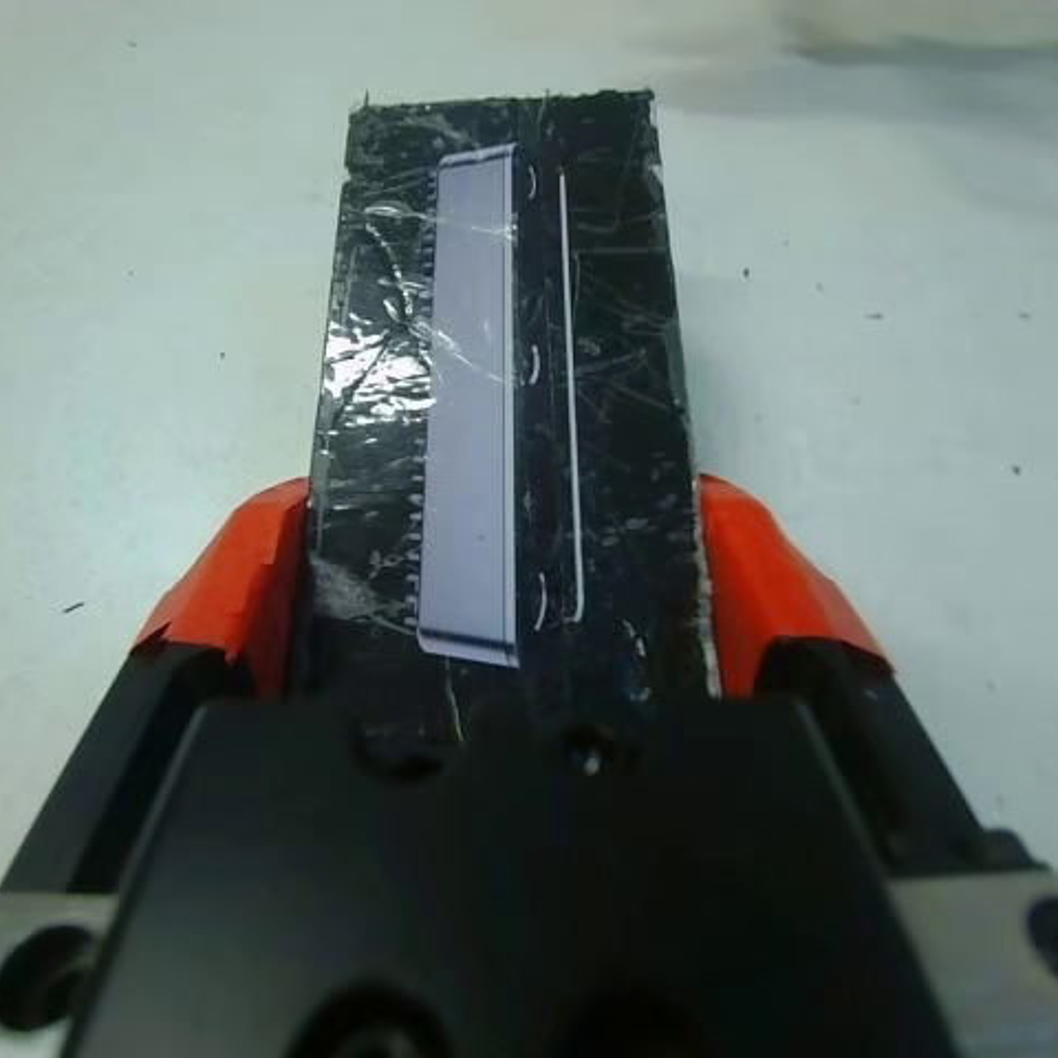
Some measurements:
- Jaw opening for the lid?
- 2.4 inches
